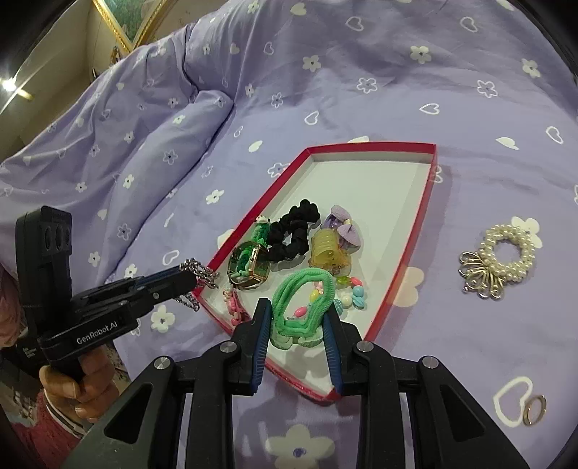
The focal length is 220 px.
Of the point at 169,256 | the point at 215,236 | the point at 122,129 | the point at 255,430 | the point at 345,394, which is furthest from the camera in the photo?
the point at 122,129

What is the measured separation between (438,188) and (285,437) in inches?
10.85

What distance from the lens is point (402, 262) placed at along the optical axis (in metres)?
0.16

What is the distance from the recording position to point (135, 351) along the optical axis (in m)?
0.25

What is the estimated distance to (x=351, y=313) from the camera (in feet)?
0.57

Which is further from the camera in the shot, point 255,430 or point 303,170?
point 303,170

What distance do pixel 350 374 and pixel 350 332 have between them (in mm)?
26

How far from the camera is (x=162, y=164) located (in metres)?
0.52

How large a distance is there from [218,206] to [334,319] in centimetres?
34.4

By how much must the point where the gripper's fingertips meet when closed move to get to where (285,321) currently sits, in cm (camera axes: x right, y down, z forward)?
(-0.6, 0.5, -0.9)

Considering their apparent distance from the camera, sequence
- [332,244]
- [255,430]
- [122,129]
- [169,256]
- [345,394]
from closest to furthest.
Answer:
[345,394]
[255,430]
[332,244]
[169,256]
[122,129]

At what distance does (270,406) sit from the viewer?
13.6 cm

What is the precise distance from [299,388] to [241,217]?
0.868 ft

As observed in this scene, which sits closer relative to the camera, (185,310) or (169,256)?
(185,310)

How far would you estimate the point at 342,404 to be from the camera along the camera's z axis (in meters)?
0.13

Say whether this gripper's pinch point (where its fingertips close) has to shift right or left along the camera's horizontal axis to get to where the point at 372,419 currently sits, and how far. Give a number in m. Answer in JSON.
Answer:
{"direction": "right", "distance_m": 0.021}

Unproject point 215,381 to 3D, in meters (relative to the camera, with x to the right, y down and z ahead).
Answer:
(-0.026, 0.044, 0.060)

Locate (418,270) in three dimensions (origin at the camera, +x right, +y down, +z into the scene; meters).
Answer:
(0.105, 0.020, 0.166)

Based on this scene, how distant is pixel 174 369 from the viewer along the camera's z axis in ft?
0.22

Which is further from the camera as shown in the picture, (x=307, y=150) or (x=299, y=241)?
(x=307, y=150)

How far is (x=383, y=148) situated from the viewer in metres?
0.26

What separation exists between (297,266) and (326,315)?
127mm

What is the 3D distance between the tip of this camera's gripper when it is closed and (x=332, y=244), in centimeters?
7.2

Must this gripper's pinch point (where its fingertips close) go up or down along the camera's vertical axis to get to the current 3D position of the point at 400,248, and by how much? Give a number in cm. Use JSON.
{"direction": "up", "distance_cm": 3.6}

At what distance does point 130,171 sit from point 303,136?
506 millimetres

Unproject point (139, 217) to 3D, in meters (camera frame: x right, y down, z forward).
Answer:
(-0.423, -0.083, 0.503)

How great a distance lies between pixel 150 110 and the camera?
1.923 ft
